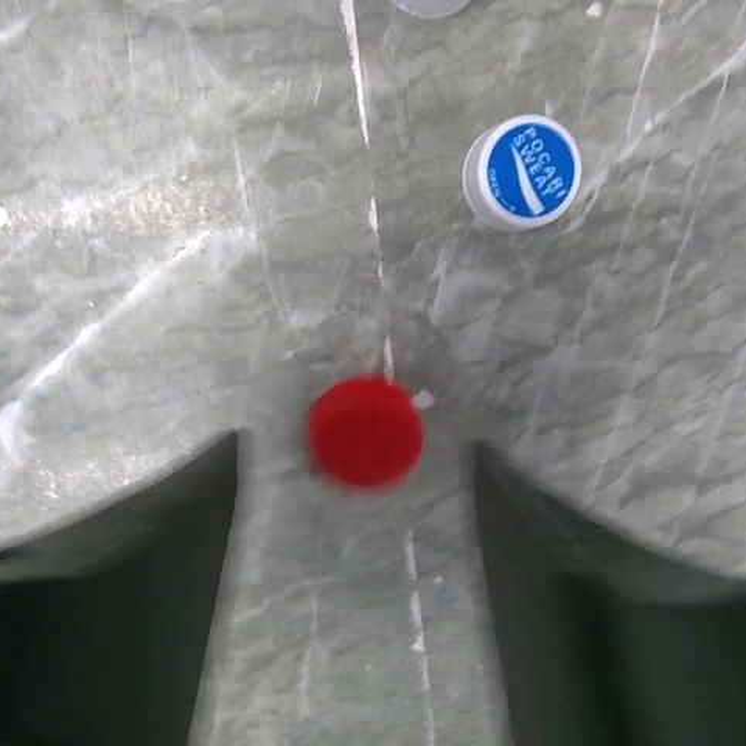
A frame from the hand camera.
If the white cap @ <524, 163> drifted to the right in the image and the red cap @ <364, 423> didn't move, would the two get closer horizontally? -> No
A pointer held at the white cap @ <524, 163> should indicate the red cap @ <364, 423>. Which way in the image does it aim horizontally, left or right? -> Left
